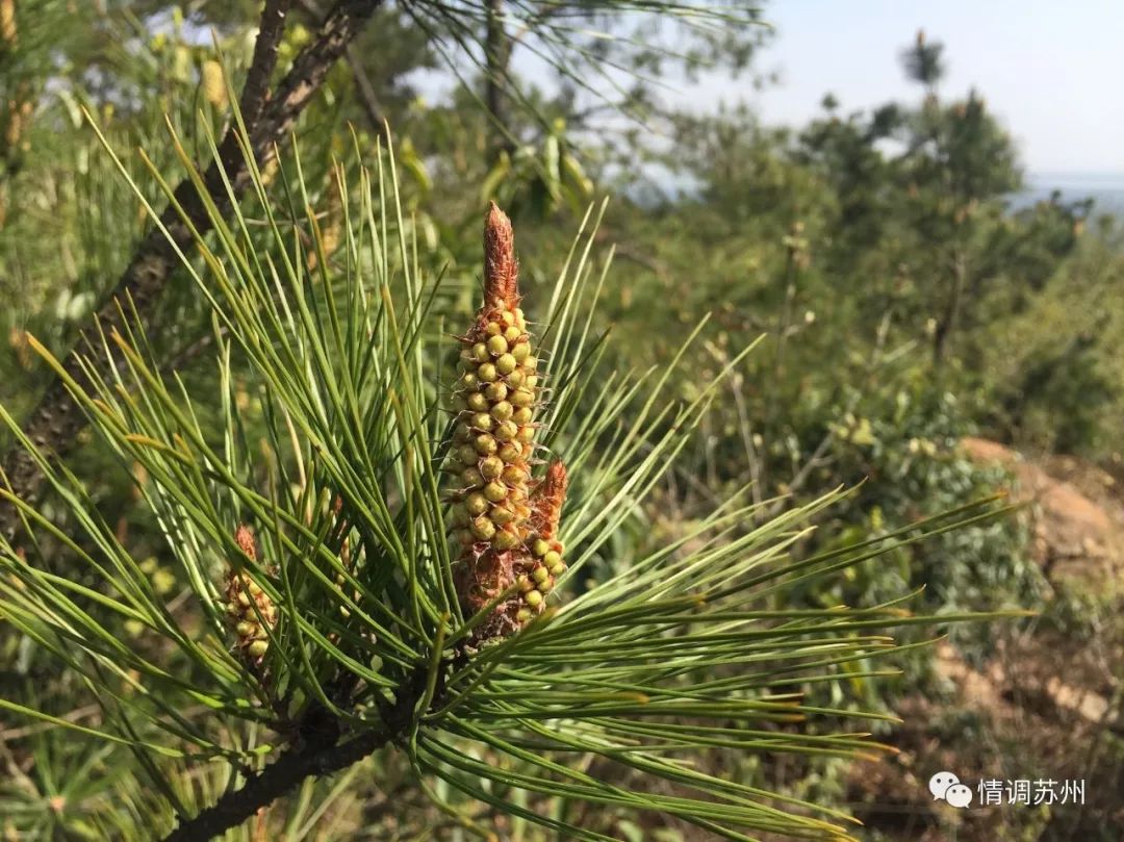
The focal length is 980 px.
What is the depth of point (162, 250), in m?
0.25
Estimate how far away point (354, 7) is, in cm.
24.5
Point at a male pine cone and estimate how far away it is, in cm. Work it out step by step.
Position in the image: (502, 457)
Opposite edges: (491, 207), (505, 635)
Size in pixels = sqrt((505 - 491)^2 + (635 - 207)^2) = 428 px
True size: about 8.3 cm
Depth = focal length * true size / size in pixels = 980 * 8.3 / 428 = 19.0 cm
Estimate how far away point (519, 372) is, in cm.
18.4
